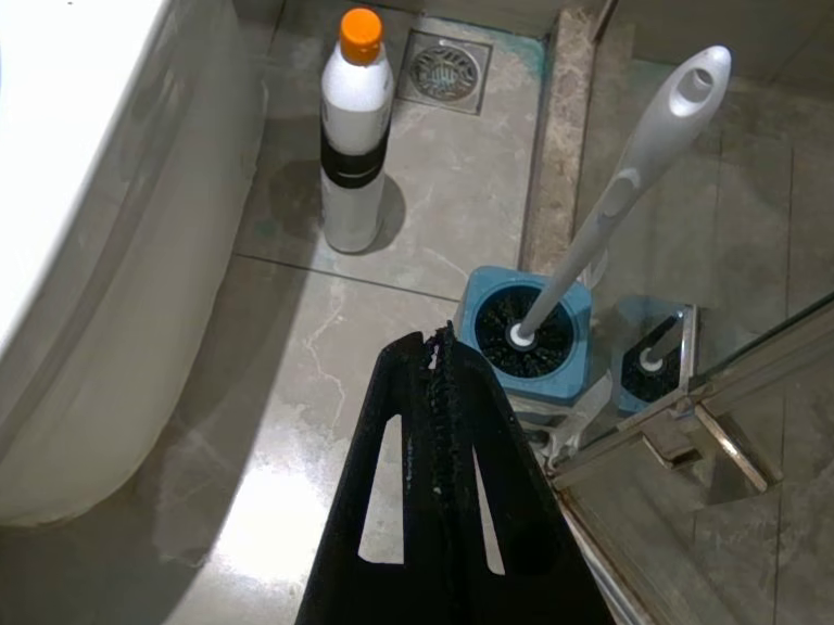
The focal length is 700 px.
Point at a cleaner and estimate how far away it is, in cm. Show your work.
Location: (355, 129)
Opposite edges: (320, 129), (389, 132)
Size in pixels = √((389 - 320)² + (132 - 129)²) = 69 px
Real size ≈ 5.6 cm
Distance from the camera = focal length · real size / size in pixels = 700 · 5.6 / 69 = 56.8 cm
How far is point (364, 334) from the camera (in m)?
0.72
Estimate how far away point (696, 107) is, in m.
0.30
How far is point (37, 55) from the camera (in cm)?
32.6
